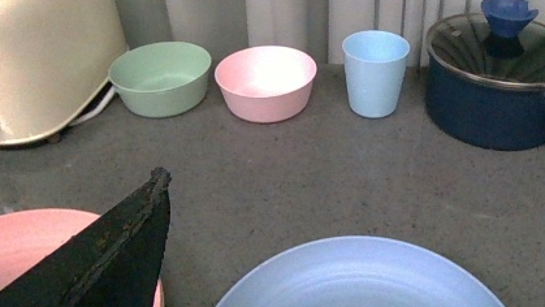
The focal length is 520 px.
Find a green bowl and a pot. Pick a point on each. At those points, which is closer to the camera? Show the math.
Green bowl: at (159, 78), depth ≈ 65.3 cm
Pot: at (506, 70), depth ≈ 52.0 cm
Compare the depths: 52.0 < 65.3
Closer: pot
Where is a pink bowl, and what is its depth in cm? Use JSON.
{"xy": [265, 81], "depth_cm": 64.3}
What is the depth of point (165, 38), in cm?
73.5
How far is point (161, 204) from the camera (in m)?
0.10
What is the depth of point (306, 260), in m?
0.40
